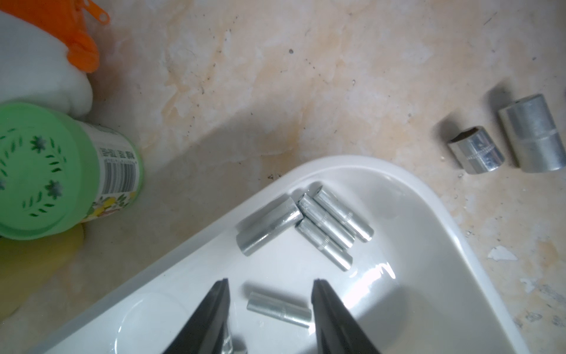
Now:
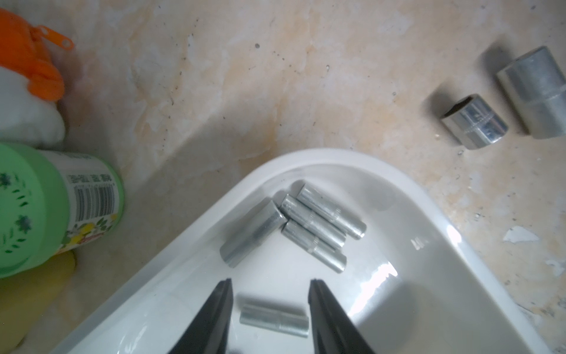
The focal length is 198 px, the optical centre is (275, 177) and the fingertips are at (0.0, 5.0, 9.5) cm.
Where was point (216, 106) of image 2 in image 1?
[245, 102]
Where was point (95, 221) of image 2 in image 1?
[116, 196]
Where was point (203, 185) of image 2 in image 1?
[223, 174]
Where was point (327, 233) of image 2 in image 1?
[338, 233]
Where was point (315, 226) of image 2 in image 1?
[327, 226]
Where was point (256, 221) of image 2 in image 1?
[274, 214]
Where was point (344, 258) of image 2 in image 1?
[350, 258]
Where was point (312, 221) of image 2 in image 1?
[325, 220]
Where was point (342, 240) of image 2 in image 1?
[351, 241]
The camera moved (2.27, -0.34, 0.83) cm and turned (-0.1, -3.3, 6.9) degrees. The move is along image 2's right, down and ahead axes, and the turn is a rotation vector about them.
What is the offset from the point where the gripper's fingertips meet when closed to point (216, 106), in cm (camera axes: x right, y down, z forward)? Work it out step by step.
In image 1: (245, 102)
Lens distortion: small
Without the rotation = (245, 102) rotated by (0.1, 3.3, -6.9) degrees = (248, 106)
Parallax in x = 248 − 216 = 32 px
Pixels from centre = 248 − 275 = -27 px
Depth = (focal length × move right − pixels from centre × move ahead) ÷ parallax = (198 × 2.27 − (-27) × 0.83) ÷ 32 = (449.46 − (-22.41)) ÷ 32 = 471.87 ÷ 32 = 14.7 cm
Right of the camera ≈ -4.4 cm
Down from the camera ≈ -4.9 cm
From the fingertips = (right, down, depth) − fingertips = (-4.4, -4.9, 14.7) − (0.0, 5.0, 9.5) = (-4.4, -9.9, 5.2) cm
Between the fingers? no
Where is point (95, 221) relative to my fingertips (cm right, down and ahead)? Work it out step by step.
In image 1: (116, 196)
Lens distortion: small
Without the rotation = (116, 196) rotated by (0.1, 3.3, -6.9) degrees = (137, 212)
Parallax in x = 137 − 95 = 42 px
Pixels from centre = 137 − 275 = -138 px
Depth = (focal length × move right − pixels from centre × move ahead) ÷ parallax = (198 × 2.27 − (-138) × 0.83) ÷ 42 = (449.46 − (-114.54)) ÷ 42 = 564 ÷ 42 = 13.4 cm
Right of the camera ≈ -12.2 cm
Down from the camera ≈ 2.8 cm
From the fingertips = (right, down, depth) − fingertips = (-12.2, 2.8, 13.4) − (0.0, 5.0, 9.5) = (-12.2, -2.2, 3.9) cm
Between the fingers? no
